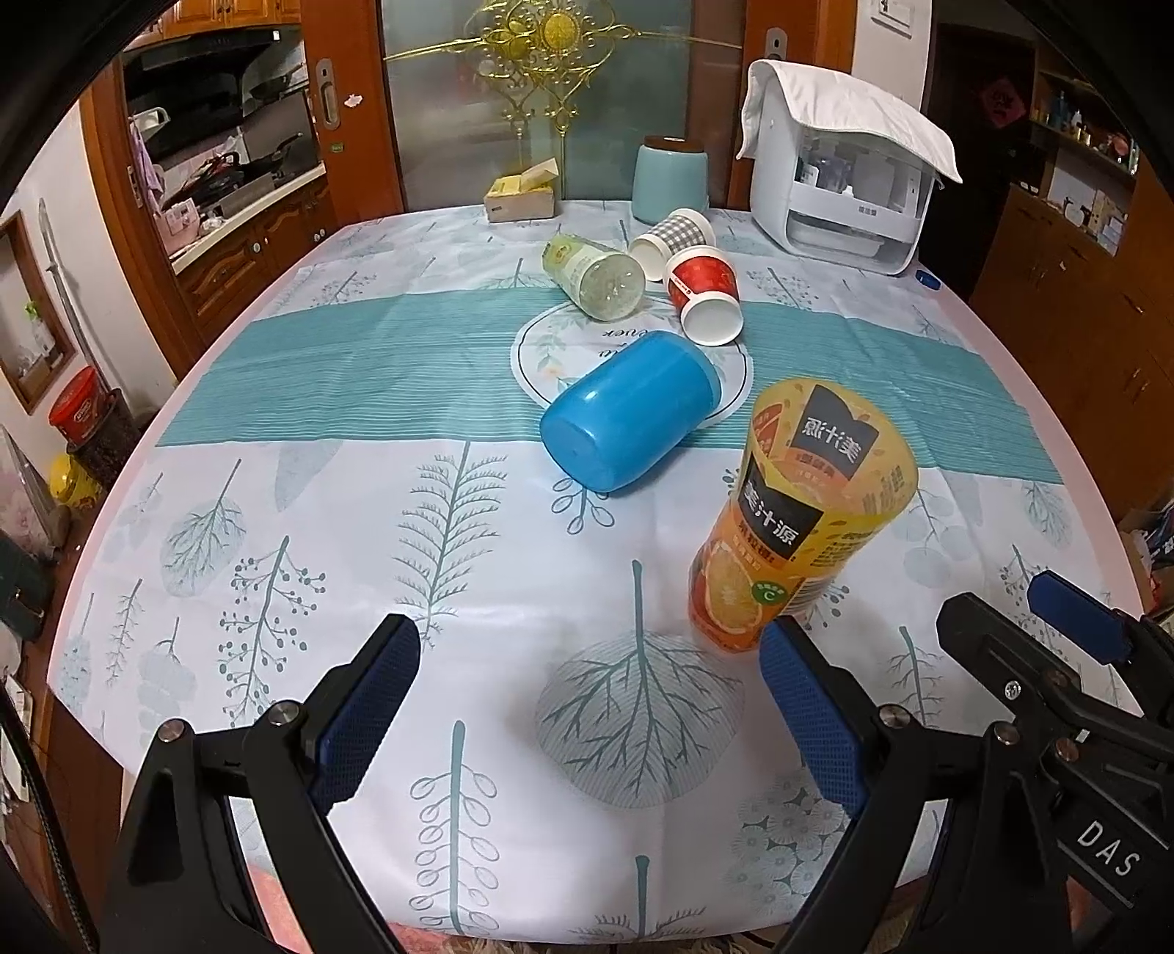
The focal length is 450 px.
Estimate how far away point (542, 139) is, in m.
0.591
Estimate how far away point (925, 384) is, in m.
0.356
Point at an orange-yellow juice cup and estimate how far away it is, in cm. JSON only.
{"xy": [829, 468], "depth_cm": 16.4}
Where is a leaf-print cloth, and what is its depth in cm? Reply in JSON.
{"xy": [580, 770], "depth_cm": 17.8}
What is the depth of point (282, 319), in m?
0.433
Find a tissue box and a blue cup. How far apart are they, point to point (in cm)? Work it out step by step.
Tissue box: pixel (515, 197), depth ≈ 54.6 cm
Blue cup: pixel (637, 405), depth ≈ 24.4 cm
Difference in the image plane ≈ 40.8 cm
Depth difference = 54.6 − 24.4 = 30.2 cm
Straight-line distance = √(difference in the image plane² + depth difference²) = √(40.8² + 30.2²) = 50.8 cm
